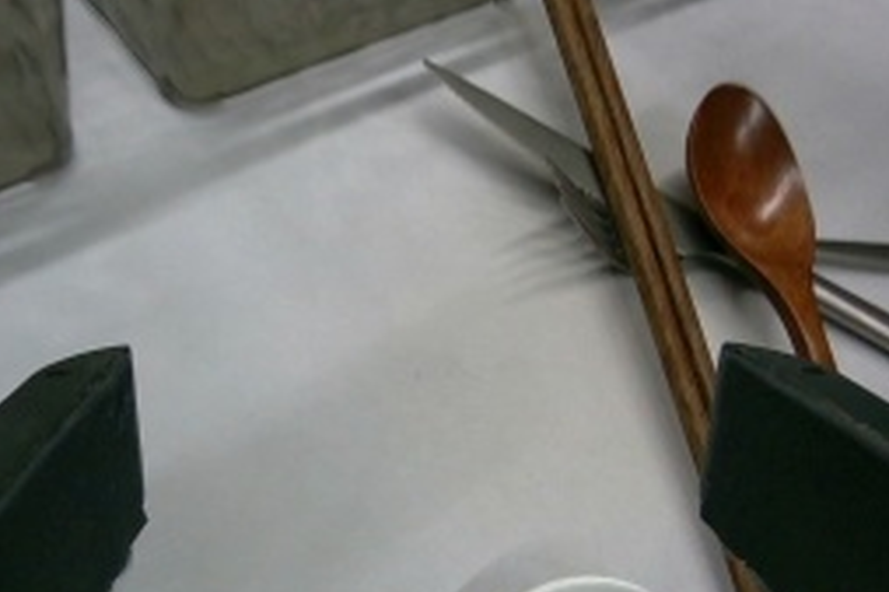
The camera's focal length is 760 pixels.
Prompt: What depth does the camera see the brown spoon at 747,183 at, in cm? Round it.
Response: 23 centimetres from the camera.

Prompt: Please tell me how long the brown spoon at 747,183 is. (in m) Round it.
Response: It measures roughly 0.08 metres.

